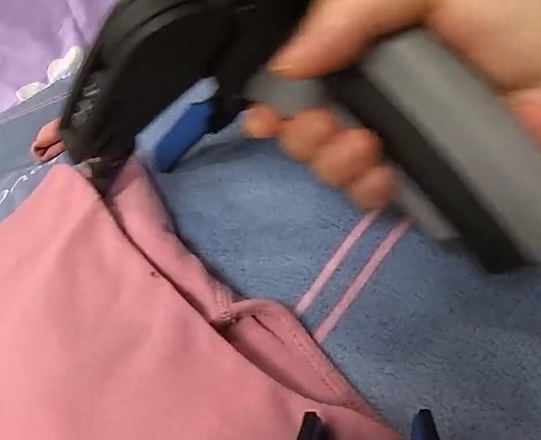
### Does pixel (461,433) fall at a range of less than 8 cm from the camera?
no

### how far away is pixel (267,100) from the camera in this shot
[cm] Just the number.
14.9

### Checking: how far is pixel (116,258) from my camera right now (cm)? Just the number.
18.1

